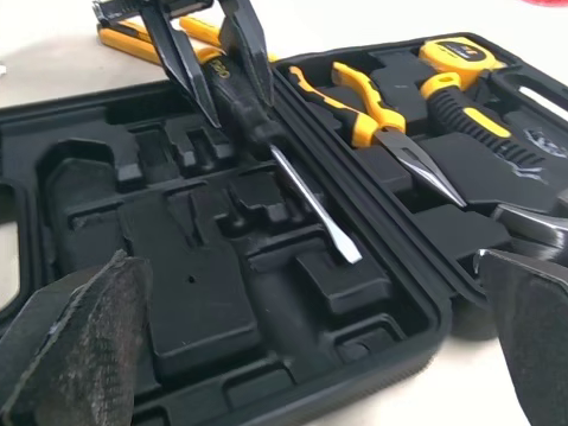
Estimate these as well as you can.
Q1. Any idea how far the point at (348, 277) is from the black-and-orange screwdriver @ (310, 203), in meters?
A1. 0.047

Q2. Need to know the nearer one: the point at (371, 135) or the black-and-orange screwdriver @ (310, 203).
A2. black-and-orange screwdriver @ (310, 203)

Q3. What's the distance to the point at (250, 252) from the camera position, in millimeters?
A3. 214

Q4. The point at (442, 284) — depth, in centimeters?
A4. 18.4

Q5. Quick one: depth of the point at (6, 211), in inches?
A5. 8.9

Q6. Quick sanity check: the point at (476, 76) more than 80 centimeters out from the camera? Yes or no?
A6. no

